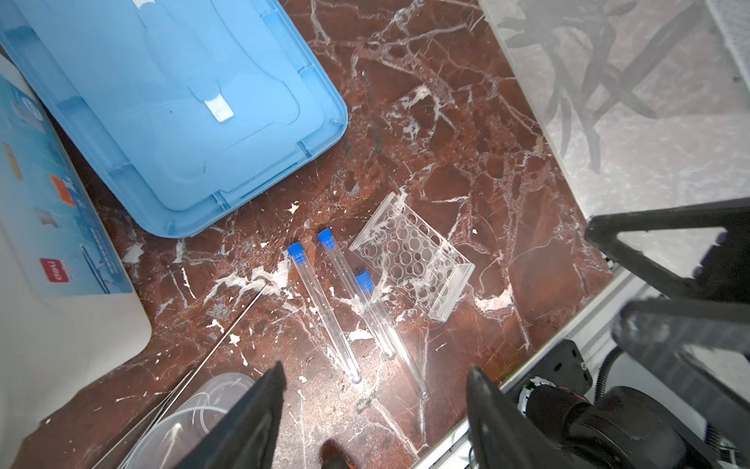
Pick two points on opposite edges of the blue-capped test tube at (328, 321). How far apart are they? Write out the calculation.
Physical size ≈ 16.3 cm
Edges: (292, 244), (358, 382)
Size in pixels = √((358 - 292)² + (382 - 244)²) = 153 px
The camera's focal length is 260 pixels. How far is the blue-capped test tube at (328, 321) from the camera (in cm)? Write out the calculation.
Distance = focal length · physical size / size in pixels = 260 · 16.3 / 153 = 27.7 cm
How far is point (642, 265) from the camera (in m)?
0.154
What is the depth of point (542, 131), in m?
0.430
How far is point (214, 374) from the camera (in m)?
0.263
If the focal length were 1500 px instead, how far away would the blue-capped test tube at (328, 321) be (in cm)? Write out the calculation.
Distance = focal length · physical size / size in pixels = 1500 · 16.3 / 153 = 159.8 cm
